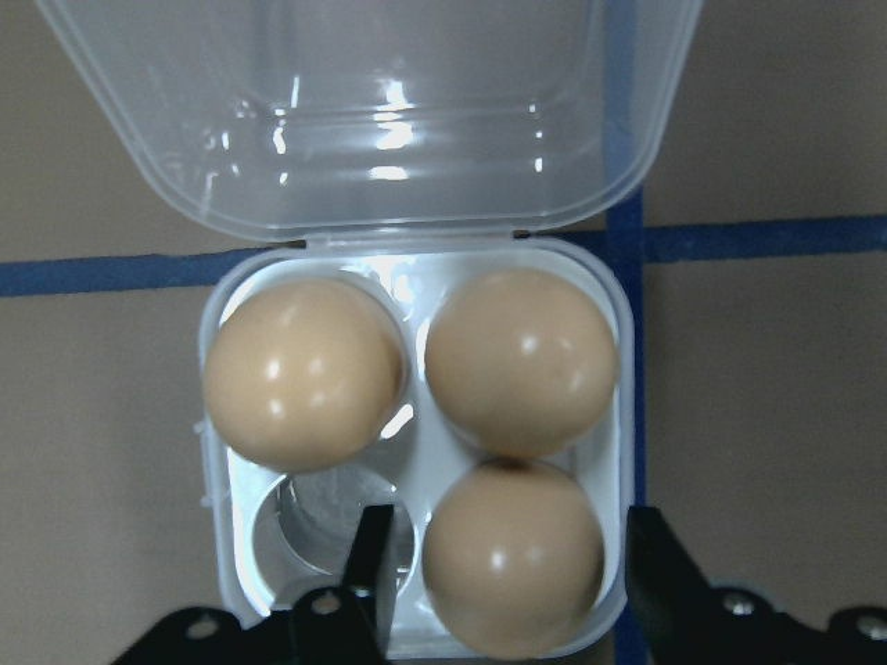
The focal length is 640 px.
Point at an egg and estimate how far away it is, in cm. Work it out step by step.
Position in the image: (513, 560)
Endpoints: (421, 556), (603, 565)
Span in pixels = √((603 − 421)² + (565 − 556)²) = 182 px
True span ≈ 4.0 cm
Distance = focal length × true span / span in pixels = 640 × 4.0 / 182 = 14.1 cm
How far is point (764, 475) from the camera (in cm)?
18.4
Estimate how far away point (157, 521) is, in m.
0.19
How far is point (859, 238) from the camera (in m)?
0.18
